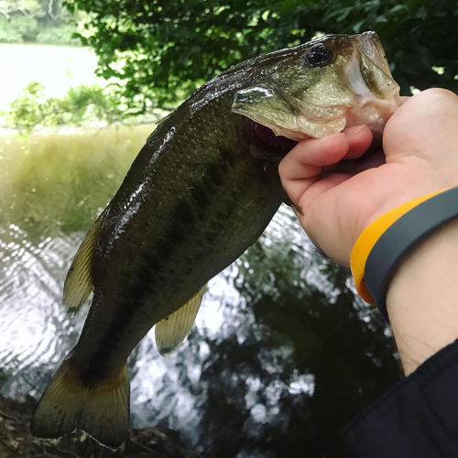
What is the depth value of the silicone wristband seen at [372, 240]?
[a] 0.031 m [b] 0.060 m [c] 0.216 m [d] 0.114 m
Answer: [c]
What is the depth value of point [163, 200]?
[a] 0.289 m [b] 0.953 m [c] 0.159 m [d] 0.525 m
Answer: [a]
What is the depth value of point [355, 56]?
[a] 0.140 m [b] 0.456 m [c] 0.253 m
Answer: [c]
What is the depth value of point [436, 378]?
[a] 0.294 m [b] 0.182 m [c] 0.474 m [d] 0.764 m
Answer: [b]
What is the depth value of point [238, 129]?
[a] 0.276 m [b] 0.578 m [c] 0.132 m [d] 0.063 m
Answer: [a]
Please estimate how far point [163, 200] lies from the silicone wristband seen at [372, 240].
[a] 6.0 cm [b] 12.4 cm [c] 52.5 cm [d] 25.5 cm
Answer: [b]
